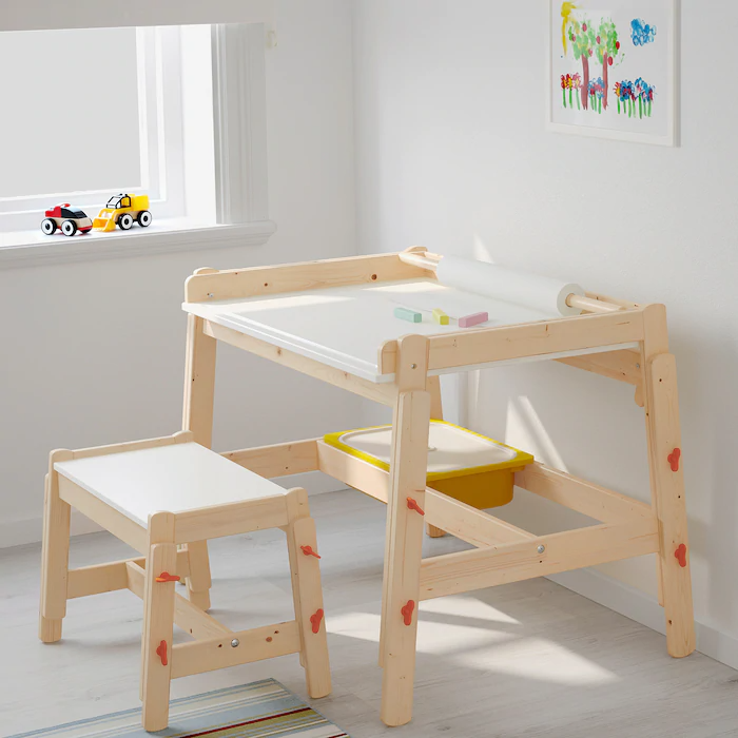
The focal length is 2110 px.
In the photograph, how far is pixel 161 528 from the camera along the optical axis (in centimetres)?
360

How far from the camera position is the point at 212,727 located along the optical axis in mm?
3789

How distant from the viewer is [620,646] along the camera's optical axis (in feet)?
14.2

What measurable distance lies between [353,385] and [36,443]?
5.97 ft

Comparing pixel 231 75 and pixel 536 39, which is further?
pixel 231 75

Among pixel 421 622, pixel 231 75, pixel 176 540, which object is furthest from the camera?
pixel 231 75

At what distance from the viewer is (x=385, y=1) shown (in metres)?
5.62

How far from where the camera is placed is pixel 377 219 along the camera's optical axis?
5.92m

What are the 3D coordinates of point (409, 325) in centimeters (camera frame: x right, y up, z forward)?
(8, 9, 424)

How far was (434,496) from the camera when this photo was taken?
14.4ft

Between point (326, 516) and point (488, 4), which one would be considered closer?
point (488, 4)

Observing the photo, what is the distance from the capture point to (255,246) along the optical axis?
19.2ft

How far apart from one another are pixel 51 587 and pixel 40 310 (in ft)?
4.08

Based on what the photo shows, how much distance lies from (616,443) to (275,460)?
31.6 inches

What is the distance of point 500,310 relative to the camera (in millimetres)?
4360

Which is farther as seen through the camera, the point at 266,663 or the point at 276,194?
the point at 276,194

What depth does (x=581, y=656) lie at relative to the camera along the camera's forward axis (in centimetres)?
427

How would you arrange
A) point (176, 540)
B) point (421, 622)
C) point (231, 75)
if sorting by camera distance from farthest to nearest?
1. point (231, 75)
2. point (421, 622)
3. point (176, 540)

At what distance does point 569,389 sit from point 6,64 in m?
1.79

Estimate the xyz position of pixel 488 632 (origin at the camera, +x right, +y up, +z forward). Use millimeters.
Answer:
(255, -560, 4493)

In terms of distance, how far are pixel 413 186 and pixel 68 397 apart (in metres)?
1.07

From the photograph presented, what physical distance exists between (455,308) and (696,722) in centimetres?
109

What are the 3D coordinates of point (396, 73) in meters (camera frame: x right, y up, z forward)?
(0.07, 0.79, 5.61)
